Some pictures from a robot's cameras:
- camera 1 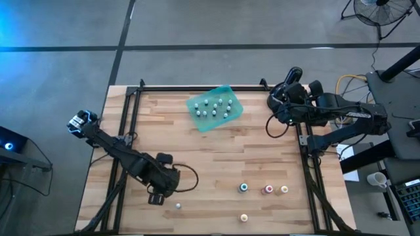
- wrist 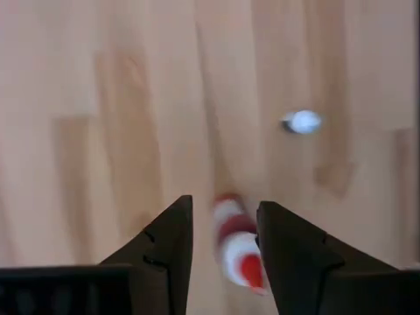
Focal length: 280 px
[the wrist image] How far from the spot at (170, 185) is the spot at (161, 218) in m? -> 0.164 m.
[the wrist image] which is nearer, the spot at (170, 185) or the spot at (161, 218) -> The spot at (161, 218).
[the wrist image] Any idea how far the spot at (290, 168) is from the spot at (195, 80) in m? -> 0.112 m.
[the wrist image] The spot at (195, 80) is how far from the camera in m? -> 0.236 m.
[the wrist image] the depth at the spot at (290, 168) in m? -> 0.250 m.
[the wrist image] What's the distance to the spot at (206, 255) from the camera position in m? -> 0.255 m.
